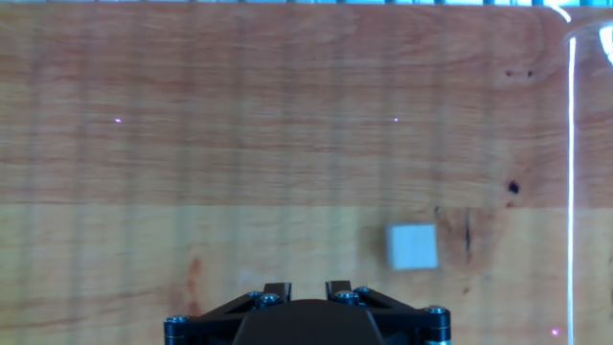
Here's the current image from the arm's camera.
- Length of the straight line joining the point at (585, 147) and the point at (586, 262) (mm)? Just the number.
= 91
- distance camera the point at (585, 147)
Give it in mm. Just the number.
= 344
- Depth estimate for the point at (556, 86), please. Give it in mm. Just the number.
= 346
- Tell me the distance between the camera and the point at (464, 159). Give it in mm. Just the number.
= 344
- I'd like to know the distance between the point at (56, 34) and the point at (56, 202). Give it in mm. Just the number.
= 134
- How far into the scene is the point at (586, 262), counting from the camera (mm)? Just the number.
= 340
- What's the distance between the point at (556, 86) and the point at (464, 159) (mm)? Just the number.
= 95
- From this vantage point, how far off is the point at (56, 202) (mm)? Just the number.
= 340
